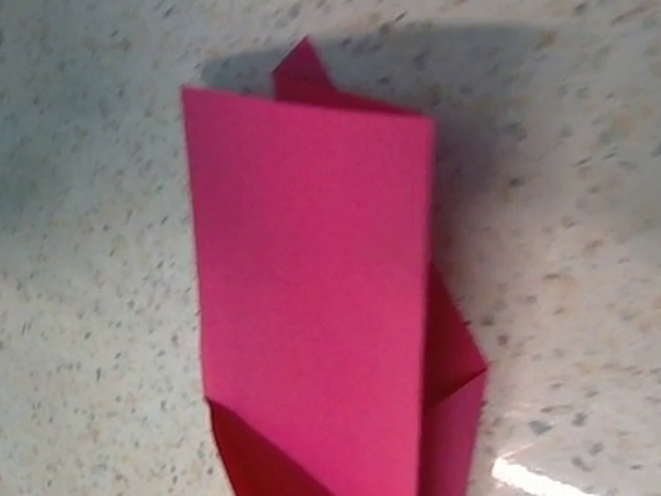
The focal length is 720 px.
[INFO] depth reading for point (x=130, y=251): 24.3 cm
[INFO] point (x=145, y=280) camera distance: 24.0 cm
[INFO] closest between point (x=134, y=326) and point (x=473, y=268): Point (x=473, y=268)
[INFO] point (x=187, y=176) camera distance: 21.0 cm
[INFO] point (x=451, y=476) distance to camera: 16.6 cm
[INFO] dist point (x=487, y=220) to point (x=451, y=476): 6.2 cm
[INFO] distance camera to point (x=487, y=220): 15.8 cm
